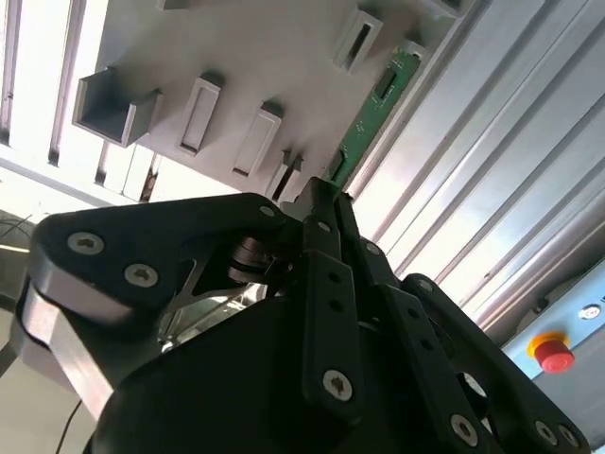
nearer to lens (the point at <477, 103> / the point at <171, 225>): The point at <171, 225>.
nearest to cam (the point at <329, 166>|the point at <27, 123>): The point at <329, 166>.
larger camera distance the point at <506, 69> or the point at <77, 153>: The point at <77, 153>.
